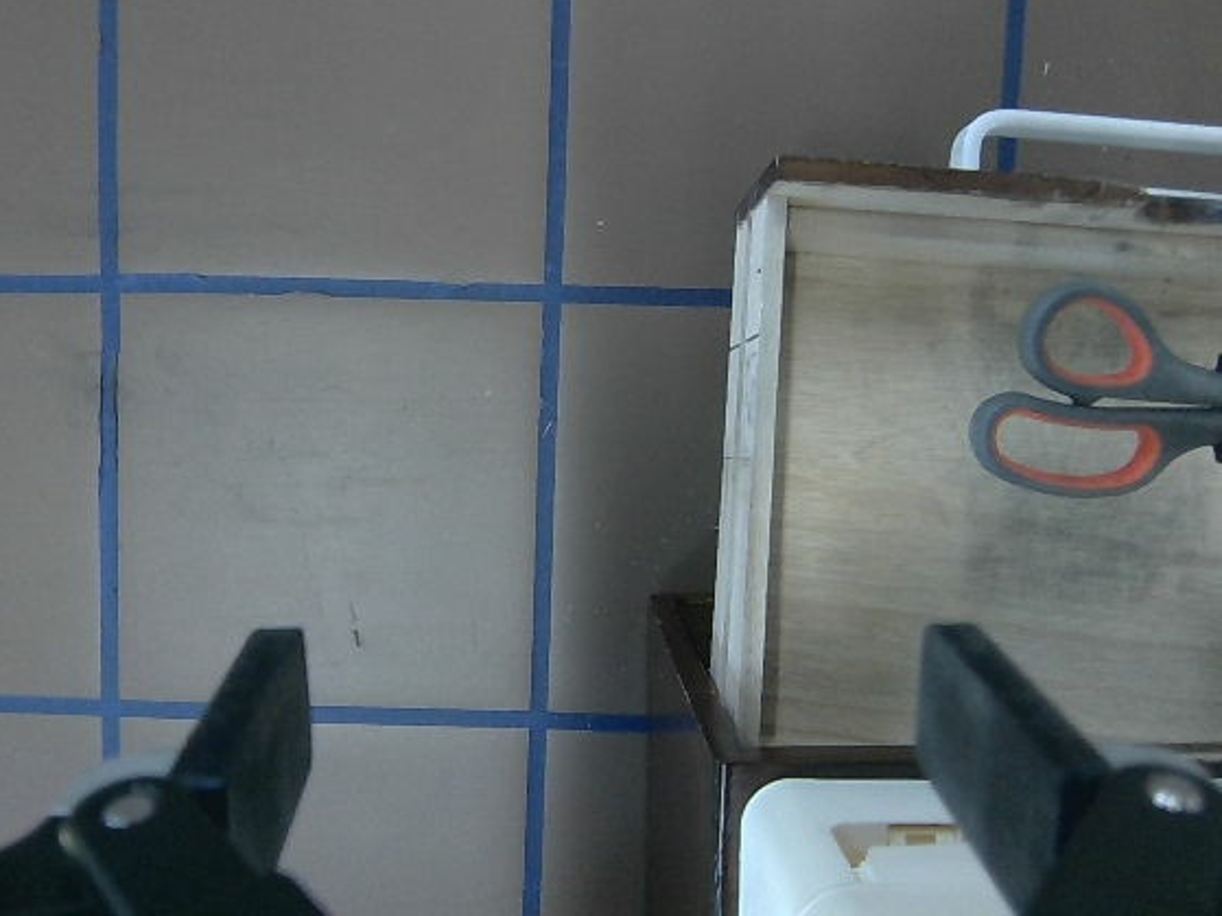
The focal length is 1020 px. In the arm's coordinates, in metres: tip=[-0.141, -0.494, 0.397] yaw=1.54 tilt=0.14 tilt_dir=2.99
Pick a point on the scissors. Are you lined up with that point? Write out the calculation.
Scissors: at (1150, 374)
Spot straight below the gripper: (566, 412)
Offset right in the picture ≈ 0.247 m
Offset up in the picture ≈ 0.024 m
Picture right, in the arm's axes = (cos(yaw), sin(yaw)) = (cos(1.54), sin(1.54)) = (0.031, 1.000)
Picture up, in the arm's axes = (-sin(yaw), cos(yaw)) = (-1.000, 0.031)
Move = offset right * picture right + offset up * picture up = 0.247 * (0.031, 1.000) + 0.024 * (-1.000, 0.031) = (-0.016, 0.248) m
Goal = tip + move = (-0.141, -0.494) + (-0.016, 0.248) = (-0.157, -0.246) m
Distance to move = sqrt((-0.016)^2 + 0.248^2) = 0.249 m
Lined up (within 0.02 m)? 0.249 >= 0.02, so no
